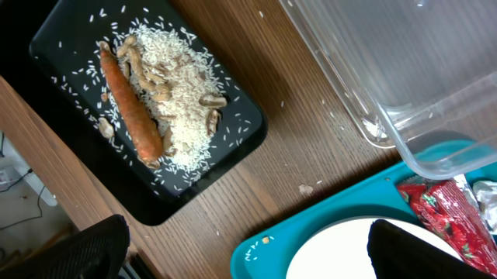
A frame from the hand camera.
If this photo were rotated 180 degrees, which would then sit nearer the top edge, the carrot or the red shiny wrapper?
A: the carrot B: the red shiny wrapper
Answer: B
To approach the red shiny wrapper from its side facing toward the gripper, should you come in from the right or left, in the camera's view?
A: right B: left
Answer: B
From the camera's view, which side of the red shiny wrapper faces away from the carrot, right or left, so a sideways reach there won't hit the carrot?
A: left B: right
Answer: B
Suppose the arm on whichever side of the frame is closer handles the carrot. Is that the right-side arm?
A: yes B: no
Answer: B
